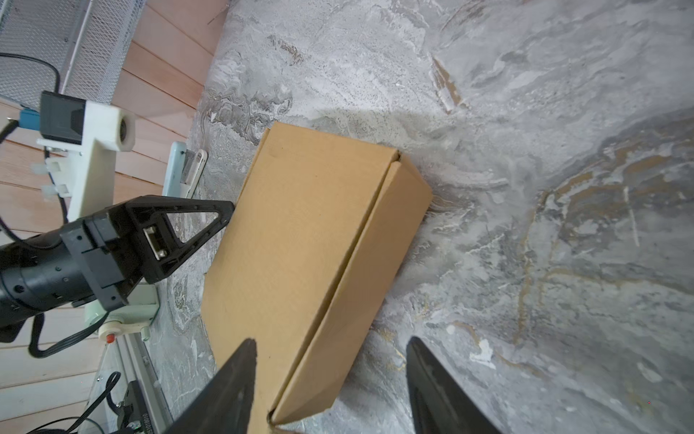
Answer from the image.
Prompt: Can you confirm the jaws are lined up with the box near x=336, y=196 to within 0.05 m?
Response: yes

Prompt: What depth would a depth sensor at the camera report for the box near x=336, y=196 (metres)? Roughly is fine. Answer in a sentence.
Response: The camera is separated from the box near x=336, y=196 by 0.14 m.

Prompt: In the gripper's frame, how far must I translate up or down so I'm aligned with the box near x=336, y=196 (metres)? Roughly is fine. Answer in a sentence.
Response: In the gripper's own frame, the vertical correction needed to align with the box near x=336, y=196 is 0.03 m up.

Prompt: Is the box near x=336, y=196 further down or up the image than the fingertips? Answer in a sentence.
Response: In the image, the box near x=336, y=196 appears further up.

